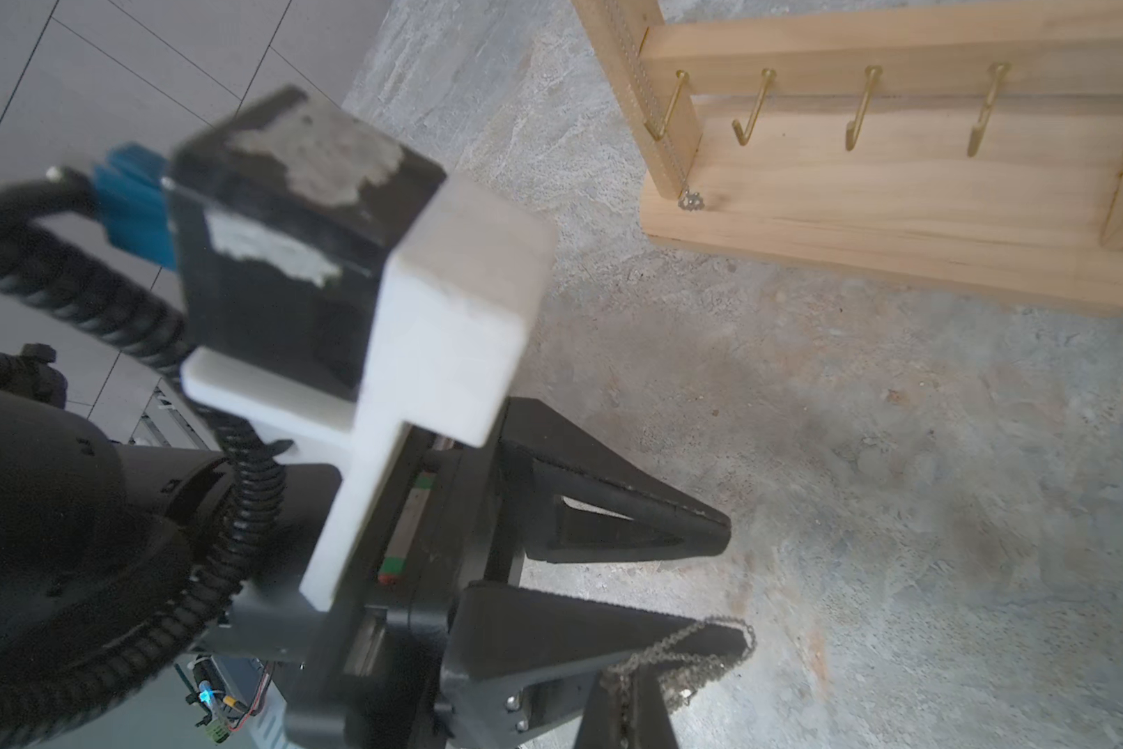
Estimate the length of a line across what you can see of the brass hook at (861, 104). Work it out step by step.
True size ≈ 3.2 cm
Opposite edges: (846, 148), (875, 66)
Size in the image = √((875 - 846)² + (148 - 66)²) = 87 px
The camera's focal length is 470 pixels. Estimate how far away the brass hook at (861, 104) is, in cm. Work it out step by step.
Distance from the camera = focal length · true size / size in the image = 470 · 3.2 / 87 = 17.3 cm
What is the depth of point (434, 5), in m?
0.465
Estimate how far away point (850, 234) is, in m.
0.248
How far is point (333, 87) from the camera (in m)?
0.555
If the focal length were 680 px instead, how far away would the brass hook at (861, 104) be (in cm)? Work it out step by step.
Distance from the camera = focal length · true size / size in the image = 680 · 3.2 / 87 = 25.0 cm
